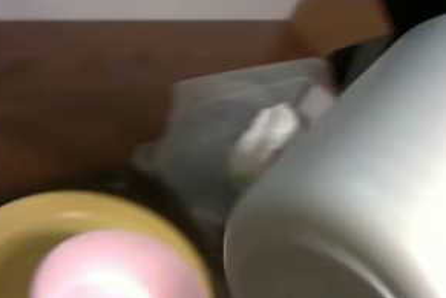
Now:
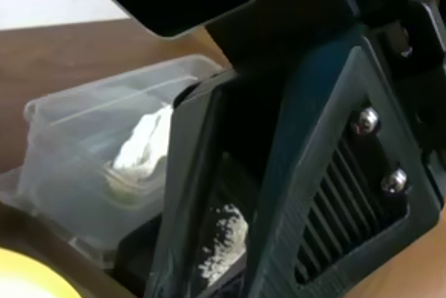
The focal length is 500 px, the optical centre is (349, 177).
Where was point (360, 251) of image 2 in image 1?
moved
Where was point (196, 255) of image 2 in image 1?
moved
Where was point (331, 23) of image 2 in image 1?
moved
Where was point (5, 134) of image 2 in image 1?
[146, 111]
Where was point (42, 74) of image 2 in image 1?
[179, 62]
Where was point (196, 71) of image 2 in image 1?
[312, 72]
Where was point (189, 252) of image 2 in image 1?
moved
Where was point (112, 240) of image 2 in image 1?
[226, 218]
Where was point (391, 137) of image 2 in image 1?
moved
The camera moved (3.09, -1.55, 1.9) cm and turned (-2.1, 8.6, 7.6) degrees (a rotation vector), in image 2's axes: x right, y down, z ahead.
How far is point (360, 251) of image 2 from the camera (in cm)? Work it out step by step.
Match in image 1: it moved, so can't triangulate
Depth by eye ≈ 13.8 cm
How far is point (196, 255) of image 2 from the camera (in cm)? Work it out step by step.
Match in image 1: it moved, so can't triangulate
Depth by eye ≈ 13.5 cm
